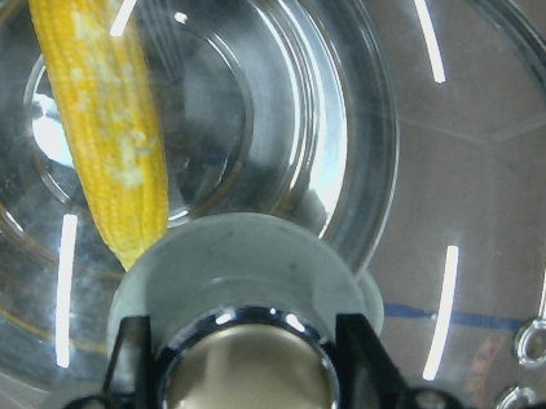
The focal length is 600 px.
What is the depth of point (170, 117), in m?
0.311
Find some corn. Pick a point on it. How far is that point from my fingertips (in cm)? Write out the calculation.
Where the fingertips would meet: at (242, 347), depth ≈ 16.0 cm
Corn: at (82, 7), depth ≈ 28.4 cm
Ahead = object depth − fingertip depth = 28.4 − 16.0 = 12.4 cm
Right of the fingertips ≈ -6.6 cm
Down from the fingertips ≈ -11.6 cm
Total distance = √(ahead² + right² + down²) = √(12.4² + (-6.6)² + (-11.6)²) = 18.2 cm
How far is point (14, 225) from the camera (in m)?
0.305
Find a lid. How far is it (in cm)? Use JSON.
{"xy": [378, 104], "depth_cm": 27.5}
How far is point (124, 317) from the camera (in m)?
0.152
